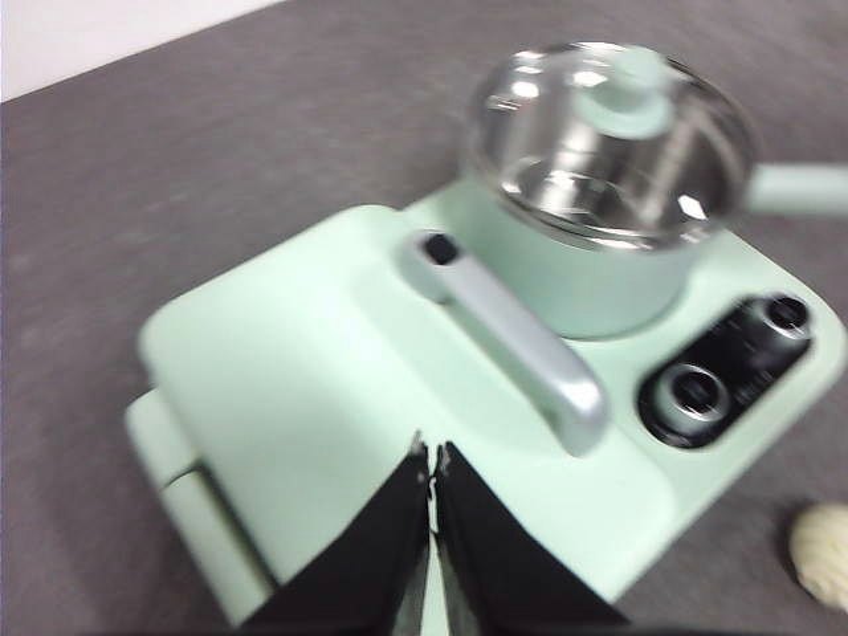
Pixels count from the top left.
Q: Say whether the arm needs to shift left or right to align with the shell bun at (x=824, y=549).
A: right
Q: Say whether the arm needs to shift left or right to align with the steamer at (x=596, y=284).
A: right
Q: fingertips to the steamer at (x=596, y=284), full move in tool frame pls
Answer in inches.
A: right by 3.3 in / down by 0.9 in / forward by 7.8 in
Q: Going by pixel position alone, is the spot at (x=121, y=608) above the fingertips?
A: no
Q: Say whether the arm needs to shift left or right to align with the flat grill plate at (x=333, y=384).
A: left
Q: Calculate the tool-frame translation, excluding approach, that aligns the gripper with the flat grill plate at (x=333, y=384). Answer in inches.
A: left by 2.1 in / down by 2.6 in
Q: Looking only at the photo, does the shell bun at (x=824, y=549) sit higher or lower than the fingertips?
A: lower
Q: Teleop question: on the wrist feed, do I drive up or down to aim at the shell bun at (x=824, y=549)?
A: down
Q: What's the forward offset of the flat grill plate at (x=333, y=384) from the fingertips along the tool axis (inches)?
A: 6.6 in
